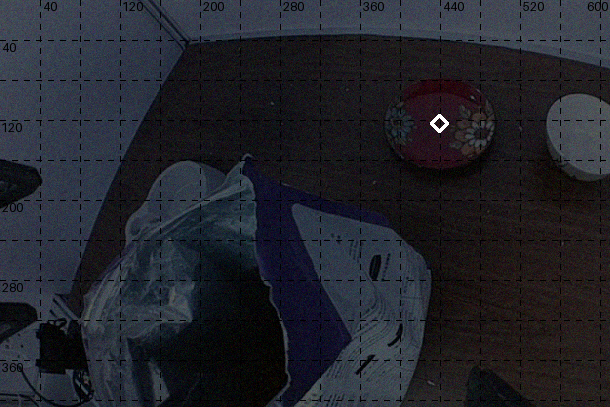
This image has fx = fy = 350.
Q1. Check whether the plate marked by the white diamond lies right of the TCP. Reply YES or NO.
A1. YES.

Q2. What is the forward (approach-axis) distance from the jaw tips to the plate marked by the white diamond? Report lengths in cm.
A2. Looks like 42.2cm.

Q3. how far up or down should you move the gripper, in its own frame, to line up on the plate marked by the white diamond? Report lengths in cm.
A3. Go 0.4cm up.

